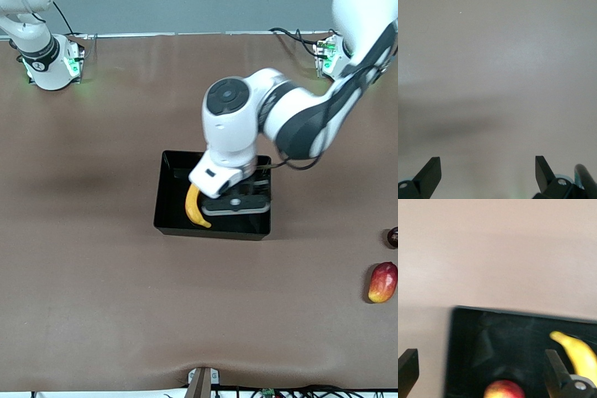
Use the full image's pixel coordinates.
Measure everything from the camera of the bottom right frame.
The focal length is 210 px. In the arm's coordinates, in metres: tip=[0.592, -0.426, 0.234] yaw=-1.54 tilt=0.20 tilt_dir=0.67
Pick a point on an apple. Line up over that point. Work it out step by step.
Apple: at (504, 397)
Going straight down, the gripper lands at: (505, 322)
Gap right in the picture ≈ 0.001 m
Gap up in the picture ≈ -0.110 m
Picture right, in the arm's axes = (cos(yaw), sin(yaw)) = (cos(-1.54), sin(-1.54)) = (0.031, -1.000)
Picture up, in the arm's axes = (-sin(yaw), cos(yaw)) = (1.000, 0.031)
Move = gap right · picture right + gap up · picture up = 0.001 · (0.031, -1.000) + (-0.110) · (1.000, 0.031) = (-0.110, -0.004) m
New position = tip + move = (0.592, -0.426) + (-0.110, -0.004) = (0.482, -0.430) m
Distance to move = √((-0.110)² + (-0.004)²) = 0.110 m
Lined up already (within 0.02 m)? 0.110 ≥ 0.02, so no
